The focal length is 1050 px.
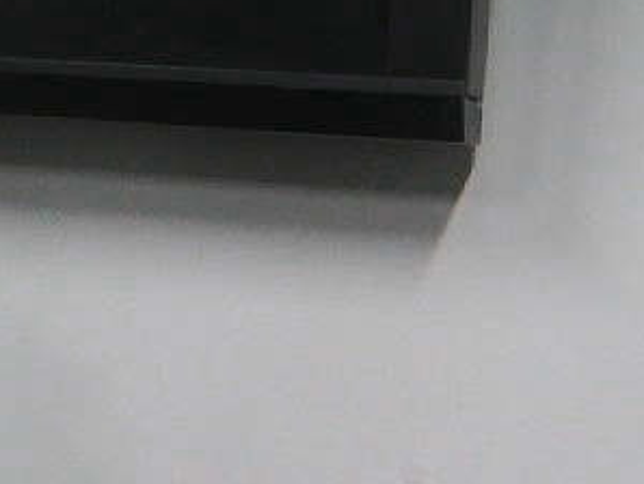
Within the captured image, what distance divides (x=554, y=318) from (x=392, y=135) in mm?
135

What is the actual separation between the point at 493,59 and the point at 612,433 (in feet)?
0.626

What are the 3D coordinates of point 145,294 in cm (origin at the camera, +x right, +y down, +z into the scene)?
(-9.0, 2.7, 55.2)

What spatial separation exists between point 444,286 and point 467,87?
129 millimetres

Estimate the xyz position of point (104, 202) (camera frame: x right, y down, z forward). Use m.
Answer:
(-0.110, -0.020, 0.554)

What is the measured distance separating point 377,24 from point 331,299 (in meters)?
0.143

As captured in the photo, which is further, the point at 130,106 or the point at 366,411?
the point at 366,411

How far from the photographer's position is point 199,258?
54.5 cm

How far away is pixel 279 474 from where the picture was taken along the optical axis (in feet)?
1.777

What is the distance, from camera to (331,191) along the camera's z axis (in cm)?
52.9

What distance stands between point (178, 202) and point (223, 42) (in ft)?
0.300

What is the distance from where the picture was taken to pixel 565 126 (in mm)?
501

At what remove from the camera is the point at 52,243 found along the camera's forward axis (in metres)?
0.562

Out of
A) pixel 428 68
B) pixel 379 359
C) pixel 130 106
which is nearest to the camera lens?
pixel 428 68

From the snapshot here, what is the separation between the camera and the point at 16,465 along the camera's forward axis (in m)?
0.577

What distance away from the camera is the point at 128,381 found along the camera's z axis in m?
0.557

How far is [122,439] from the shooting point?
0.560 meters

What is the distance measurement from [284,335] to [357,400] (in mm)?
50

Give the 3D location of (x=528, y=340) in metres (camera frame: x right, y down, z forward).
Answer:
(0.101, 0.048, 0.512)

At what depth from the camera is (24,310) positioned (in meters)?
0.568

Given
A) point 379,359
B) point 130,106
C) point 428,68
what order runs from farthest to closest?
point 379,359, point 130,106, point 428,68

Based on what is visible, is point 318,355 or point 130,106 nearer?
point 130,106

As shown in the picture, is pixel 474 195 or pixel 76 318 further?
pixel 76 318
